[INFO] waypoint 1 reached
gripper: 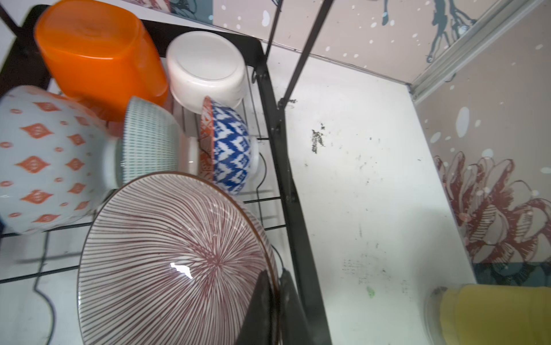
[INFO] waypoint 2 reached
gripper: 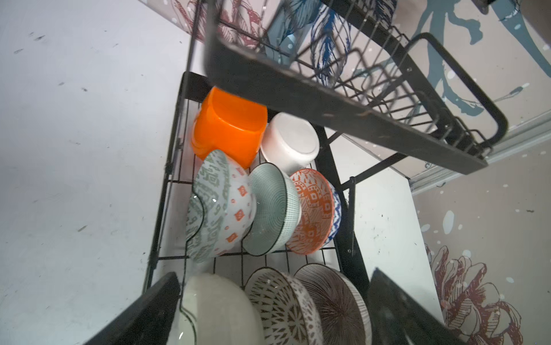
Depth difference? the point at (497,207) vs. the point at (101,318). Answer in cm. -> ~28.9 centimetres
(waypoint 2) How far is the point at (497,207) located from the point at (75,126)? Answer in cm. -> ~85.9 centimetres
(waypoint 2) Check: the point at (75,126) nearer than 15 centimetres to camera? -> No
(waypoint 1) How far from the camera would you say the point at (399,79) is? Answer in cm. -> ~54.4 centimetres
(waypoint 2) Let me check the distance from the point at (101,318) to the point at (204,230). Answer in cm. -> ~12.8 centimetres
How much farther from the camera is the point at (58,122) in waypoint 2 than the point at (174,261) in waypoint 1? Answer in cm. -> 11.5 centimetres
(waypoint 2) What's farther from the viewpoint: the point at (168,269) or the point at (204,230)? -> The point at (168,269)
